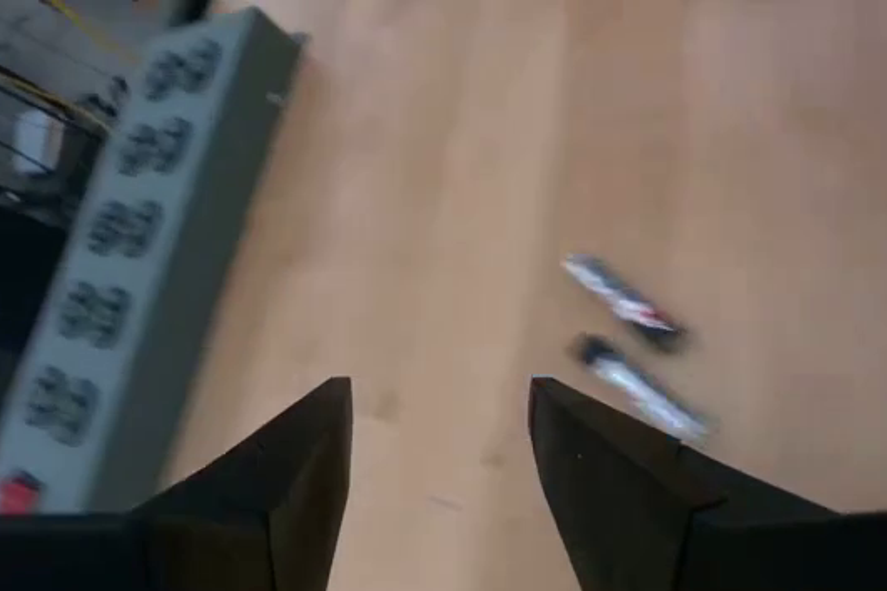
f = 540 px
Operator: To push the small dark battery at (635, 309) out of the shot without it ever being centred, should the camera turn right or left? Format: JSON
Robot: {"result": "left"}
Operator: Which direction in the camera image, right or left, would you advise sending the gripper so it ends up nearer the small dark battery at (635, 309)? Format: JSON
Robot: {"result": "right"}
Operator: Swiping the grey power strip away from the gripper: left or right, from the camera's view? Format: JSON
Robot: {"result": "left"}
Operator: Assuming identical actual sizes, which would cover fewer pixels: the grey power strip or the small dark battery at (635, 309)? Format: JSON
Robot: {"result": "the grey power strip"}
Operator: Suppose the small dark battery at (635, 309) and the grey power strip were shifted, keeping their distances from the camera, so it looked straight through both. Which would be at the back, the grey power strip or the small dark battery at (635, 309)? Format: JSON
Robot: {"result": "the grey power strip"}
